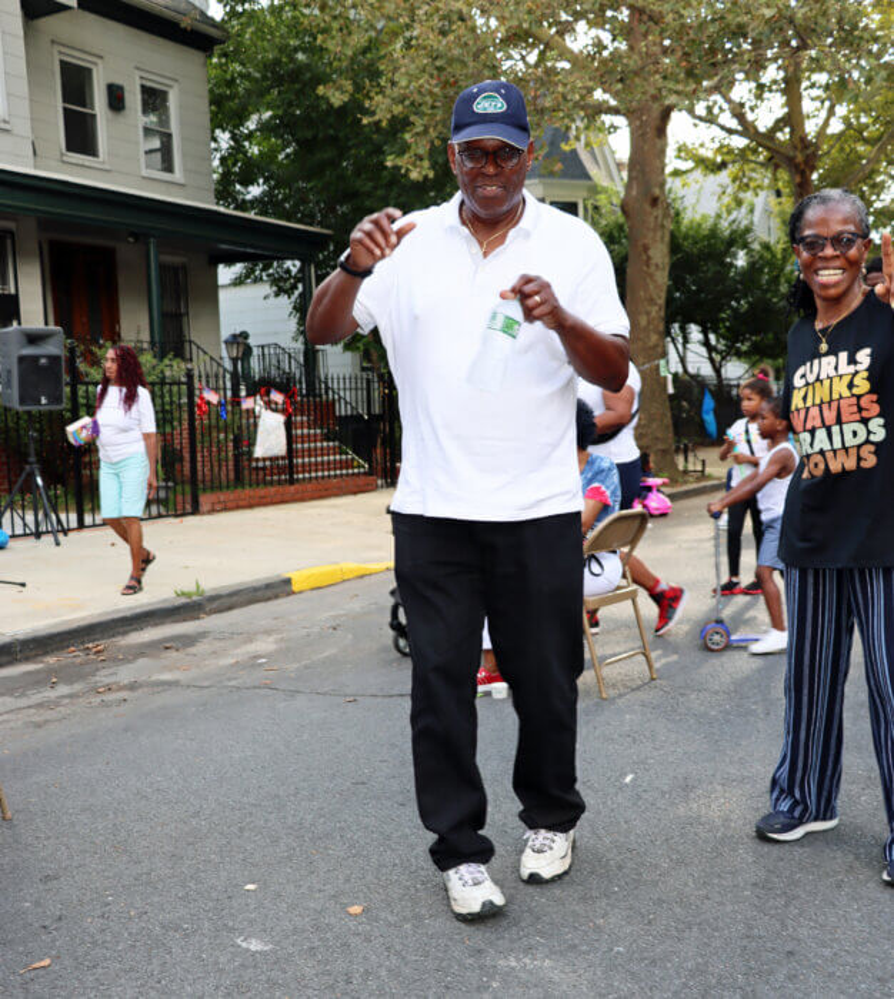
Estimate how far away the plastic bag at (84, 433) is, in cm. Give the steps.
Endpoints: (66, 437), (98, 426)
Actual size ≈ 28.9 cm
Apparent size = sqrt((98 - 66)^2 + (437 - 426)^2) = 34 px
Focal length ≈ 1060 px
Depth = focal length * actual size / apparent size = 1060 * 28.9 / 34 = 901.0 cm
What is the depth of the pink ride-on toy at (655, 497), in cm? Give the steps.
Endpoints: (652, 476), (652, 517)
Actual size ≈ 30.6 cm
Apparent size = 517 - 476 = 41 px
Depth = focal length * actual size / apparent size = 1060 * 30.6 / 41 = 791.1 cm
